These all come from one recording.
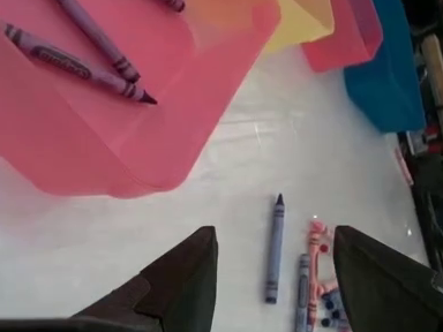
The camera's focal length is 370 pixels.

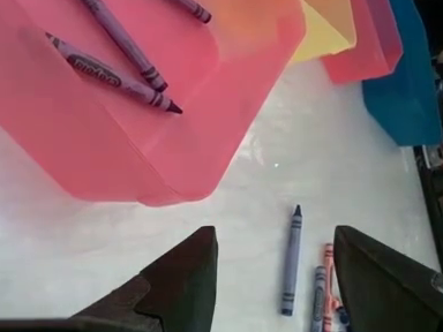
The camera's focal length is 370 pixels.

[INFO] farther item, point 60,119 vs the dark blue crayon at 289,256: dark blue crayon at 289,256
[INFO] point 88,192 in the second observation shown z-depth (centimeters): 16.1
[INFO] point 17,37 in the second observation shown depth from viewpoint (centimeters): 10.9
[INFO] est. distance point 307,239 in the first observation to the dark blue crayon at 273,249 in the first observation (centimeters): 7.8
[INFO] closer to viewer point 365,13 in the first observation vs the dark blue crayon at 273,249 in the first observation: dark blue crayon at 273,249 in the first observation
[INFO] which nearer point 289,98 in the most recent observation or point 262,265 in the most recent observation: point 262,265 in the most recent observation
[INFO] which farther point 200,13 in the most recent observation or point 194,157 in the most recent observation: point 200,13 in the most recent observation
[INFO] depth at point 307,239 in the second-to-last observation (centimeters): 36.3
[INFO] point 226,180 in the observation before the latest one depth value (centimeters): 28.1
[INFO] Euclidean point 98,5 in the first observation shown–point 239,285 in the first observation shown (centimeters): 20.0
